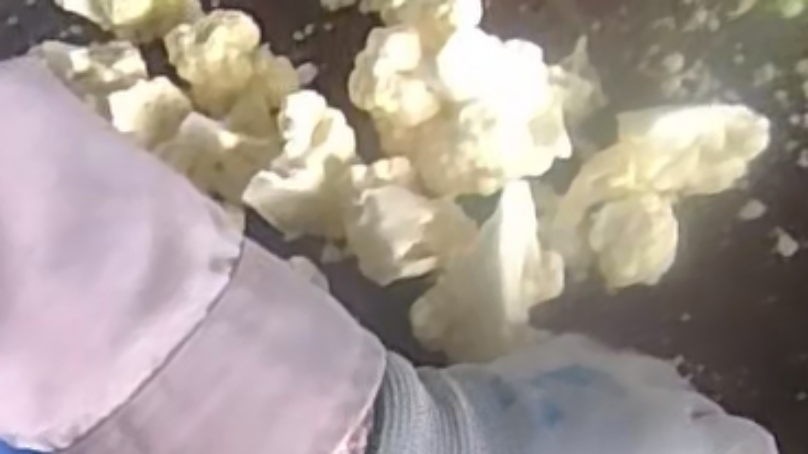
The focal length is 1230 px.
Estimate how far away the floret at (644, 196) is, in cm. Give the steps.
Opposite edges: (717, 102), (577, 274)
True size ≈ 8.2 cm
Size in the image = sqrt((717 - 577)^2 + (274 - 102)^2) = 222 px
Depth = focal length * true size / size in the image = 1230 * 8.2 / 222 = 45.4 cm
